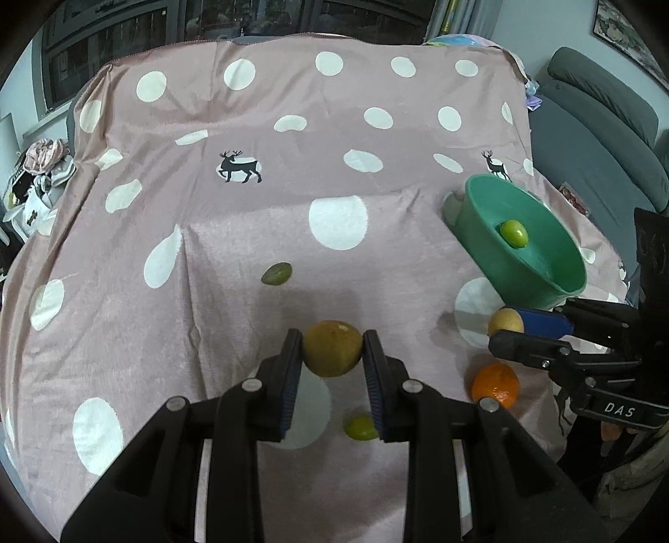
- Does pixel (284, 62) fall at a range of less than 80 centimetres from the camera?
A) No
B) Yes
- B
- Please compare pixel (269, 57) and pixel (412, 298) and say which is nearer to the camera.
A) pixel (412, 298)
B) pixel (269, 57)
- A
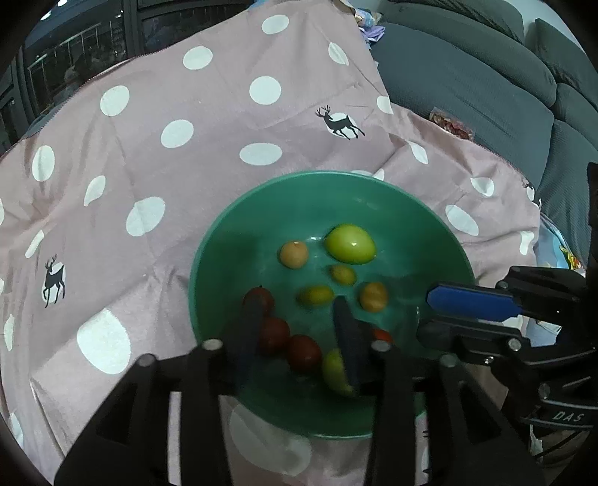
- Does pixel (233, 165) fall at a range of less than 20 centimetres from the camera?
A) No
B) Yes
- A
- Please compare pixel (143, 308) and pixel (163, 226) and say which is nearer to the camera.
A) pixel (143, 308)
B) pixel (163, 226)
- A
